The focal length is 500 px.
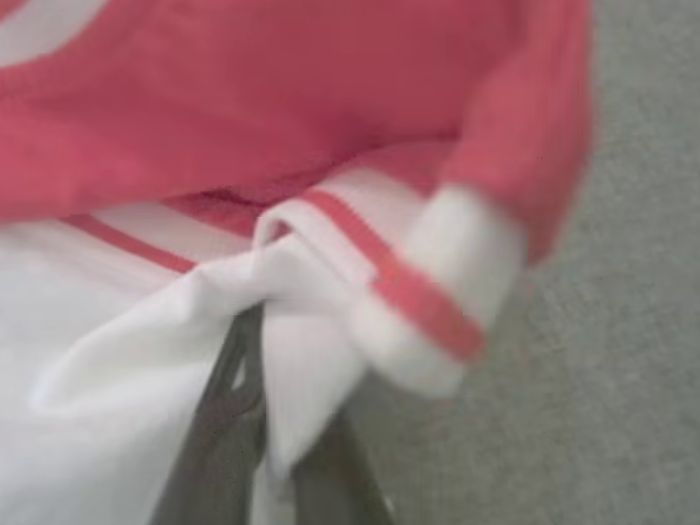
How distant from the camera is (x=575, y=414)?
0.107m

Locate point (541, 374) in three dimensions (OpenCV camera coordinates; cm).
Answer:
(3.9, 2.3, 10.9)

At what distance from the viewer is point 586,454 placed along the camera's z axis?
0.344 feet

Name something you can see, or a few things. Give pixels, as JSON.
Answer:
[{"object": "white banded cuff", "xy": [430, 299]}]

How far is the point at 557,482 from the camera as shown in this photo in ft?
0.335

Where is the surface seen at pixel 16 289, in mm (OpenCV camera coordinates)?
(-68, 5, 92)

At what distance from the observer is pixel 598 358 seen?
0.112 m

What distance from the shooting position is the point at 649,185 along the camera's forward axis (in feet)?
0.427

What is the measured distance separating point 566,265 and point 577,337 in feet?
0.053

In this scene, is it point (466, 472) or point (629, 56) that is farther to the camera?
point (629, 56)

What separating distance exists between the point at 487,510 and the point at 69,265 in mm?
96

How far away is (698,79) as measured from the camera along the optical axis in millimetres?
146

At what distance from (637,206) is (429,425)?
7.3cm

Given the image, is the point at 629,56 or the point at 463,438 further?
the point at 629,56

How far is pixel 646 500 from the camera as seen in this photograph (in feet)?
0.340

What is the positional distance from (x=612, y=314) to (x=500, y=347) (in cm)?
2.6

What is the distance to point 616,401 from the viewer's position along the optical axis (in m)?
0.110
